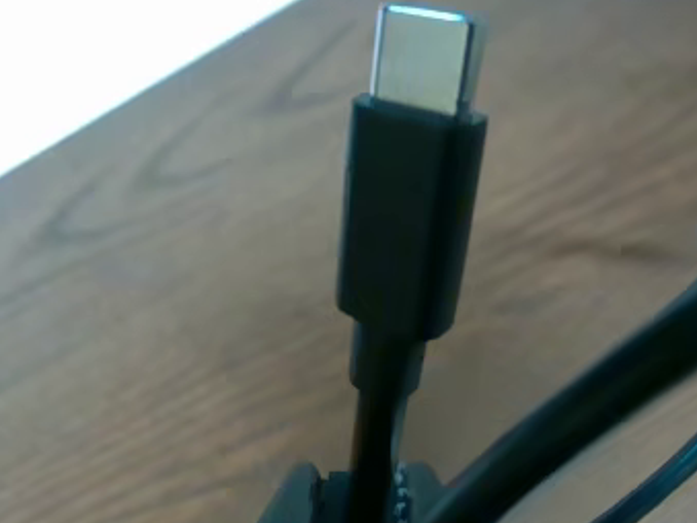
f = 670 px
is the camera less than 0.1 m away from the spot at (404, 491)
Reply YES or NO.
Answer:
YES
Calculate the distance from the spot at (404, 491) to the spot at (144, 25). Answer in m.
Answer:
0.520 m
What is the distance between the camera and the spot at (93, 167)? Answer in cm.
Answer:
52.9 cm
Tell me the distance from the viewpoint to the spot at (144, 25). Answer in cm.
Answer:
52.8 cm
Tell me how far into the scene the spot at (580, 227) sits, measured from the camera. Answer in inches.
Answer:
14.8 in
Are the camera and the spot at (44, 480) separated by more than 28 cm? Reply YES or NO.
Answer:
YES
